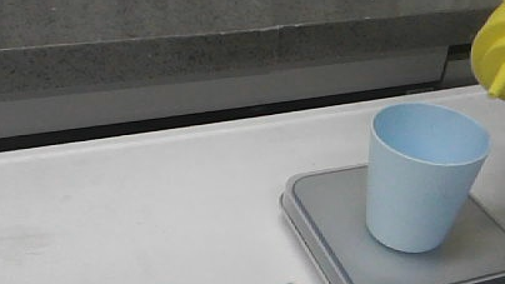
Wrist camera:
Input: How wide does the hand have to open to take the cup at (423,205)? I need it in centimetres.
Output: 6.7
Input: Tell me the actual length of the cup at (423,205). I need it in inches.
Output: 4.0
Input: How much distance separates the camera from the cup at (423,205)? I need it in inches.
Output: 15.2
